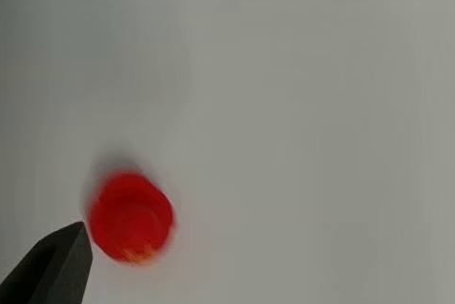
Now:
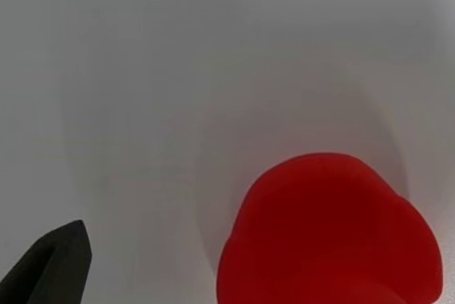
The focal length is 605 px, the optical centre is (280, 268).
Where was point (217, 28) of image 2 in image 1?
[100, 144]
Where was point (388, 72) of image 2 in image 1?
[166, 162]
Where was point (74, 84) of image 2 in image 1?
[42, 160]
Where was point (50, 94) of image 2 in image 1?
[32, 163]
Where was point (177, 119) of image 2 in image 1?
[82, 175]
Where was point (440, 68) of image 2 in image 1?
[186, 162]
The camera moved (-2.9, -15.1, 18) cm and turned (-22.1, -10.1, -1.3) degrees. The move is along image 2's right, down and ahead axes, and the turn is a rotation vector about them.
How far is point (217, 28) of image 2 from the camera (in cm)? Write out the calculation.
Match in image 1: (100, 144)
Lens distortion: small
Without the rotation = (100, 144) rotated by (22.1, 10.1, 1.3) degrees = (198, -128)
Shift in y = -128 − 28 = -156 px
Pixels from centre = -128 − 268 = -396 px
Depth = (focal length × move down − pixels from centre × move ahead) / shift = (605 × (-15.1) − (-396) × 18) / (-156) = (-9135.5 − (-7128)) / (-156) = -2007.5 / (-156) = 12.9 cm
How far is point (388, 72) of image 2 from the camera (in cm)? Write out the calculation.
Match in image 1: (166, 162)
Lens distortion: small
Without the rotation = (166, 162) rotated by (22.1, 10.1, 1.3) degrees = (272, -108)
Shift in y = -108 − 72 = -180 px
Pixels from centre = -108 − 268 = -376 px
Depth = (focal length × move down − pixels from centre × move ahead) / shift = (605 × (-15.1) − (-376) × 18) / (-180) = (-9135.5 − (-6768)) / (-180) = -2367.5 / (-180) = 13.2 cm
